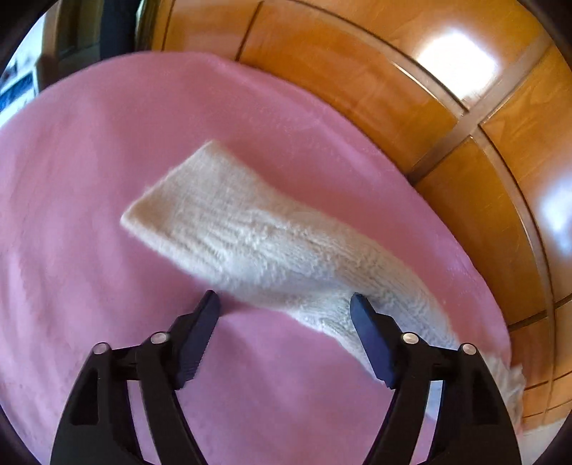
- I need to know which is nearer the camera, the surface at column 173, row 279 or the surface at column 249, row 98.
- the surface at column 173, row 279
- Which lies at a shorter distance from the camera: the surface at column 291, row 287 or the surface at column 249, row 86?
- the surface at column 291, row 287
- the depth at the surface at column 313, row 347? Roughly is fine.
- approx. 12 centimeters
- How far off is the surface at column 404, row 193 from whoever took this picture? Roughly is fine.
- approx. 24 centimeters
